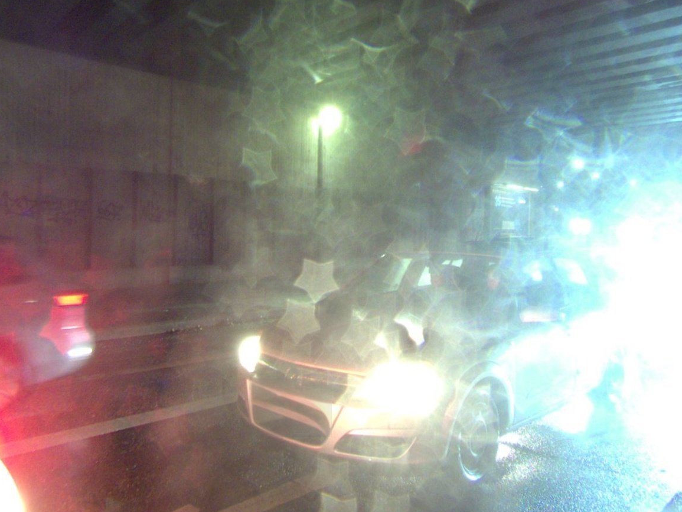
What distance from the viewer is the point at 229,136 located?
1404cm

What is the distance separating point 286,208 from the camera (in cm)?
1568

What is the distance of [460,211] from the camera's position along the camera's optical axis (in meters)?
23.1

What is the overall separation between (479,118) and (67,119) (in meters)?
14.2

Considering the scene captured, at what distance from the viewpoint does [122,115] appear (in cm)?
1174

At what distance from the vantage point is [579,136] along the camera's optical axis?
24835 millimetres

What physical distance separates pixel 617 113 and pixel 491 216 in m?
6.17

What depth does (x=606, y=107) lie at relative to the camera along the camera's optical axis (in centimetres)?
1915

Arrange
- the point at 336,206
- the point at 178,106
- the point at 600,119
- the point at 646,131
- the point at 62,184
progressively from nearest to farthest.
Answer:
1. the point at 62,184
2. the point at 178,106
3. the point at 336,206
4. the point at 600,119
5. the point at 646,131

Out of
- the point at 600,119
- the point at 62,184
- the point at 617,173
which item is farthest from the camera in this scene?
the point at 617,173

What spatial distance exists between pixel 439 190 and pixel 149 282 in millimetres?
12351

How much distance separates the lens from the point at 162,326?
8550mm

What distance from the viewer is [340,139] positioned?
1737 centimetres

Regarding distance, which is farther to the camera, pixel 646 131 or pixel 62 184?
pixel 646 131

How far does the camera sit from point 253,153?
14.7 metres

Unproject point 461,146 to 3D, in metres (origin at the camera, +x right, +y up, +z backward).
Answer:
(4.45, 3.98, -22.92)

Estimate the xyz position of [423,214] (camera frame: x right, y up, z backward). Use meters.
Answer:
(2.81, 1.39, -21.08)

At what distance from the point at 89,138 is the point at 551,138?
20080 mm

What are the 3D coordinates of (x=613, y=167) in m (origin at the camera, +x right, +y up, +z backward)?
(34.84, 11.12, -82.30)

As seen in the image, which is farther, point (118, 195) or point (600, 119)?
point (600, 119)

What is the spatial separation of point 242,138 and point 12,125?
5711 millimetres

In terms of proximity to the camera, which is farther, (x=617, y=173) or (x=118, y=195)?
(x=617, y=173)

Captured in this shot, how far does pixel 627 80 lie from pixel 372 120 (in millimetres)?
7802
